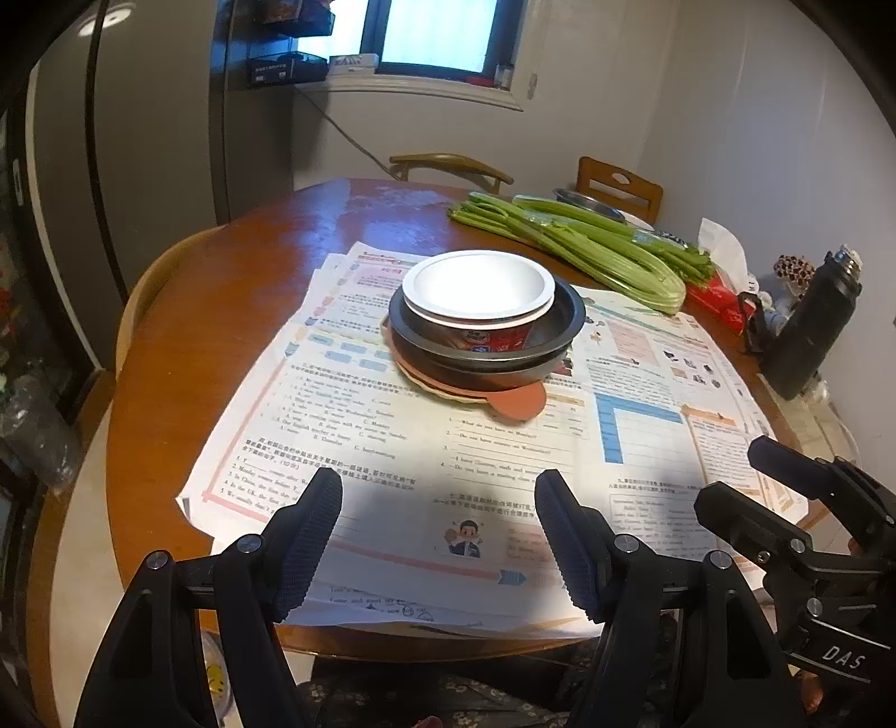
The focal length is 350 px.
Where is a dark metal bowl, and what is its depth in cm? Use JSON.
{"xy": [487, 376], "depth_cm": 22.1}
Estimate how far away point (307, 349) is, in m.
0.27
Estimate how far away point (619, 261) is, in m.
0.43
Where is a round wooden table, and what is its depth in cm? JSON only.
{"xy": [224, 314], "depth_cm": 29.2}
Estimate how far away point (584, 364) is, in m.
0.32
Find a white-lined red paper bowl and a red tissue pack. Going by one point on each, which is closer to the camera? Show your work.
White-lined red paper bowl: at (479, 292), depth ≈ 26.4 cm
Red tissue pack: at (723, 303), depth ≈ 46.9 cm
Compare the depths: 26.4 < 46.9
Closer to the camera: white-lined red paper bowl
